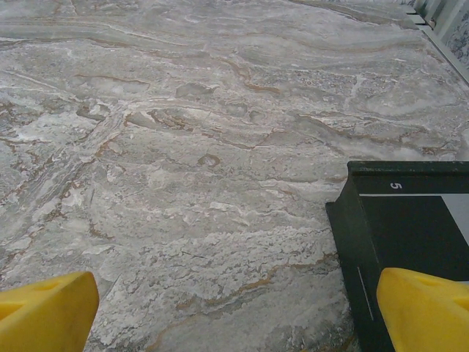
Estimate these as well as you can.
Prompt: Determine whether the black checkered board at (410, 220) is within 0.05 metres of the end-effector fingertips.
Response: no

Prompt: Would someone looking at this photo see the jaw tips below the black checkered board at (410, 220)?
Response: yes

